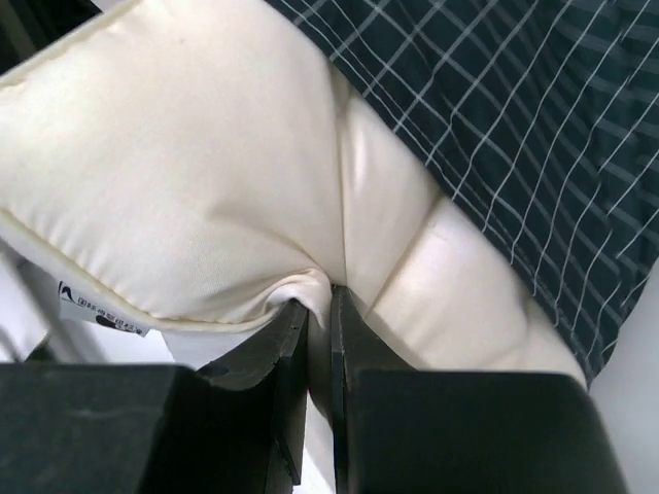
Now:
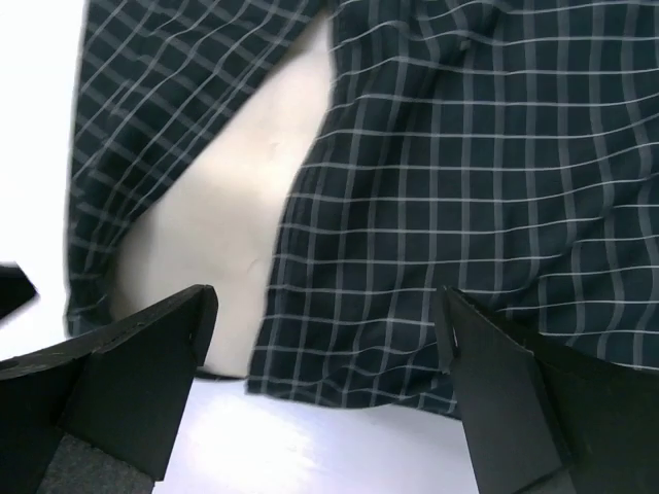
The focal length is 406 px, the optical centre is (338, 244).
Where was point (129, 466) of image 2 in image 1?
on the gripper
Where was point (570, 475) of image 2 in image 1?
on the gripper
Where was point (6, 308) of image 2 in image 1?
moved
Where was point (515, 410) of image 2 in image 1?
on the gripper
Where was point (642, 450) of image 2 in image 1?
on the gripper
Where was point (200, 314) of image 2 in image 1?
on the gripper
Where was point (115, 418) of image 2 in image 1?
on the gripper
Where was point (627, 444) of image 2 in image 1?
on the gripper
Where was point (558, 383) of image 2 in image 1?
on the gripper
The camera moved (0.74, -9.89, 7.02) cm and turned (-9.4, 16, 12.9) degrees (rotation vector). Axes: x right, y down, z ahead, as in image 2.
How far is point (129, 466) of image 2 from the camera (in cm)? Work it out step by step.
In image 1: it moves with the camera, so can't triangulate
Depth ≈ 9.5 cm
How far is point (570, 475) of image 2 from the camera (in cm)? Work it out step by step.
In image 1: it moves with the camera, so can't triangulate
Depth ≈ 7.0 cm
